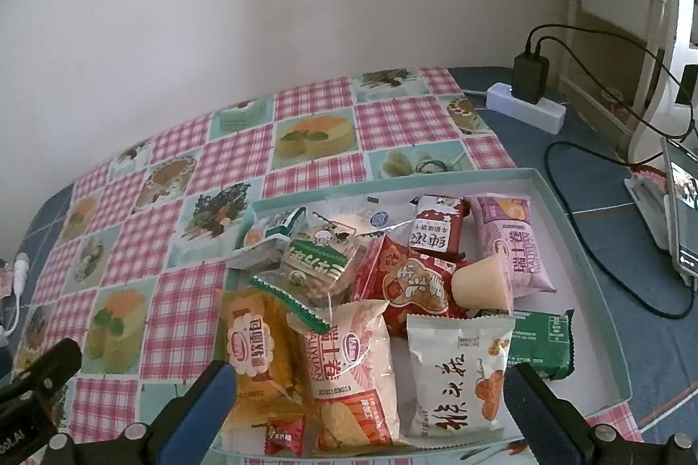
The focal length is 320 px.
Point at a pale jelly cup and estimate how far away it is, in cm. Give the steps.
Location: (482, 288)
Endpoints: (476, 261), (486, 313)
Span in pixels = sqrt((486 - 476)^2 + (313 - 261)^2) = 53 px
Real span: about 3.3 cm
Distance = focal length * real span / span in pixels = 320 * 3.3 / 53 = 19.9 cm
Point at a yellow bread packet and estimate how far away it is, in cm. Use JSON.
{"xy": [258, 361], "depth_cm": 18.9}
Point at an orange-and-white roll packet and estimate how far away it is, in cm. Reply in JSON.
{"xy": [352, 371], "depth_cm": 18.0}
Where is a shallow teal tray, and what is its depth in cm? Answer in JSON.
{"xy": [579, 339], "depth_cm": 20.5}
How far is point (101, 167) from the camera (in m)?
0.469
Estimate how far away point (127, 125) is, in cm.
48.2
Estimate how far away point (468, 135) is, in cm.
36.7
